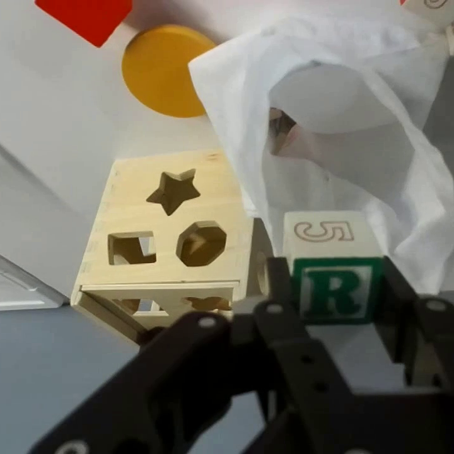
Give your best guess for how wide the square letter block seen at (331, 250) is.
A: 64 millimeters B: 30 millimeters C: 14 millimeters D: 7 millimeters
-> B
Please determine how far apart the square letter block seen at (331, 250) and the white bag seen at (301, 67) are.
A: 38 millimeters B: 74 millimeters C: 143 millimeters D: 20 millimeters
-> B
